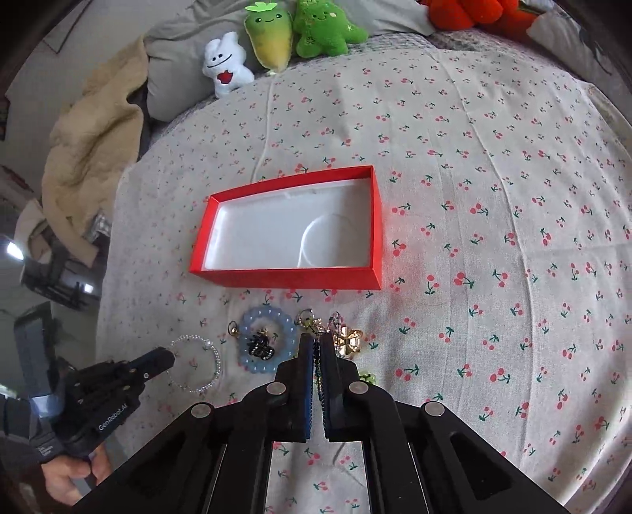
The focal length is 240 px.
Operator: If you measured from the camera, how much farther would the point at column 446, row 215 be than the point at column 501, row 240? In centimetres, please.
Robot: Approx. 3.0 centimeters.
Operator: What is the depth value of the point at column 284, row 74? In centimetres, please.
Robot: Approx. 33.7 centimeters.
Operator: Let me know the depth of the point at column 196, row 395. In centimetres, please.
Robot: Approx. 23.0 centimeters.
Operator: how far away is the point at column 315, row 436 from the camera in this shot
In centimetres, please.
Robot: Approx. 17.5 centimeters.
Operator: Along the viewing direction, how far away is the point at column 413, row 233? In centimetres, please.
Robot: Approx. 21.2 centimeters.
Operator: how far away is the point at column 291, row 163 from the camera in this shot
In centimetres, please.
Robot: Approx. 28.0 centimeters.
